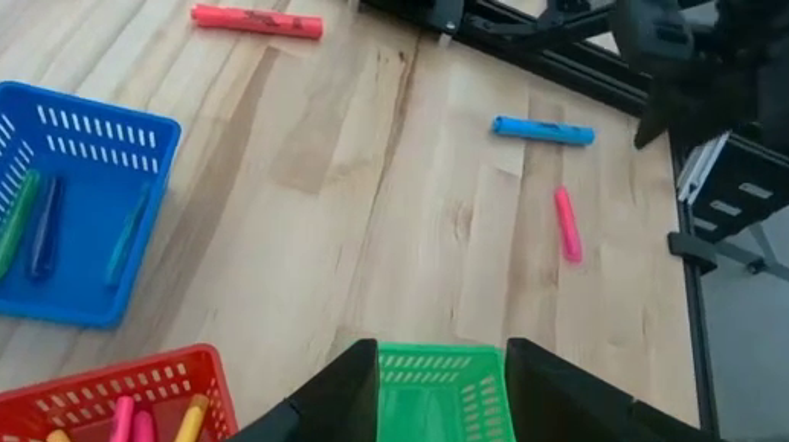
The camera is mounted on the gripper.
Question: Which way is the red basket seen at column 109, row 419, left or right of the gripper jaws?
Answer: My answer: left.

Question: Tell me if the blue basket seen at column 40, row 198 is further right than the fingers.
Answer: no

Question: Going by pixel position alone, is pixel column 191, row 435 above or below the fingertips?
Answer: Pixel column 191, row 435 appears below the fingertips in the image.

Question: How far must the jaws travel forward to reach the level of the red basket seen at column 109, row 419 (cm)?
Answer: Approximately 15.7 cm.

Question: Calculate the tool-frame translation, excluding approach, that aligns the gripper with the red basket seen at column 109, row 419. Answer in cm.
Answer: Shift 19.1 cm to the left and 13.0 cm down.

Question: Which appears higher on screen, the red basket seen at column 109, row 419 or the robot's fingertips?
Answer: The robot's fingertips are higher in the camera image.

